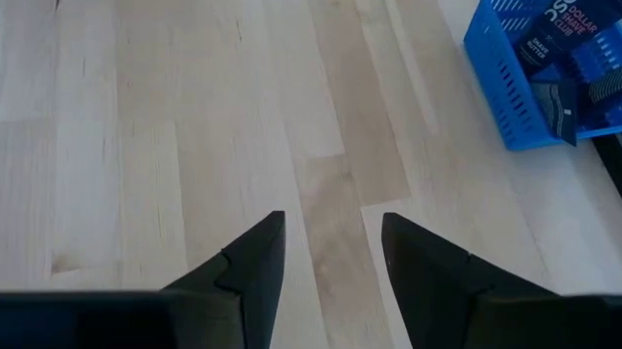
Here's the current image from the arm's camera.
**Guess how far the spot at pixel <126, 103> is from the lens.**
27.3 cm

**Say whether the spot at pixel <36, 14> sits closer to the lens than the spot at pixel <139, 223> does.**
No

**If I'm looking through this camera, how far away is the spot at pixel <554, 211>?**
28.4 cm

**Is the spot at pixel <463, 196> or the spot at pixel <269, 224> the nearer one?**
The spot at pixel <269, 224>

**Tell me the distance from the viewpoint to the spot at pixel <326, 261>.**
25.1 cm

